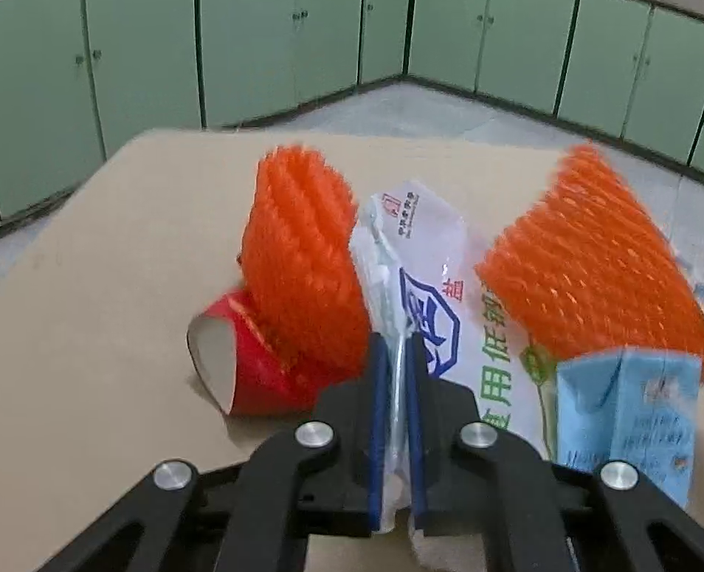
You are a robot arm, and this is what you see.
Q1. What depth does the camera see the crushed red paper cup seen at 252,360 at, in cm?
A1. 20.2 cm

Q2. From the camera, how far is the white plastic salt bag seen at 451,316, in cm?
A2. 14.4 cm

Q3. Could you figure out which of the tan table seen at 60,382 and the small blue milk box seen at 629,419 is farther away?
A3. the tan table

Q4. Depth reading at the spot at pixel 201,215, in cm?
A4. 36.3 cm

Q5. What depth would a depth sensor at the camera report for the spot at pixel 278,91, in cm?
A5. 184.4 cm

